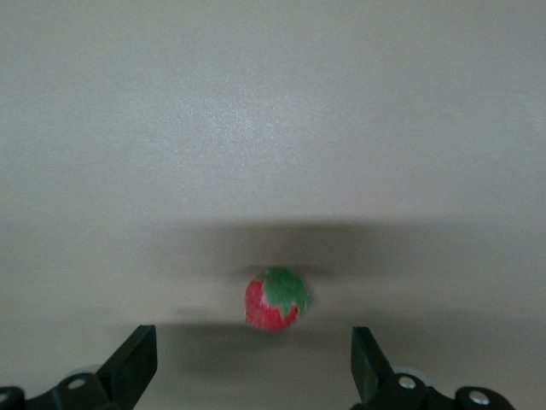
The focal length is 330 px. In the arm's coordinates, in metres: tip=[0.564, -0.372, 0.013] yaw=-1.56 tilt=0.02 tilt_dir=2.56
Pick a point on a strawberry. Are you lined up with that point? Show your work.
Strawberry: pixel (277, 298)
Where the gripper would land: (254, 333)
Offset right in the picture ≈ 0.011 m
Offset up in the picture ≈ 0.019 m
Picture right, in the arm's axes = (cos(yaw), sin(yaw)) = (cos(-1.56), sin(-1.56)) = (0.011, -1.000)
Picture up, in the arm's axes = (-sin(yaw), cos(yaw)) = (1.000, 0.011)
Move = offset right × picture right + offset up × picture up = 0.011 × (0.011, -1.000) + 0.019 × (1.000, 0.011) = (0.019, -0.011) m
Target = tip + move = (0.564, -0.372) + (0.019, -0.011) = (0.583, -0.383) m
Length of the move = √(0.019² + (-0.011)²) = 0.022 m
Lined up (within 0.02 m)? 0.022 ≥ 0.02, so no
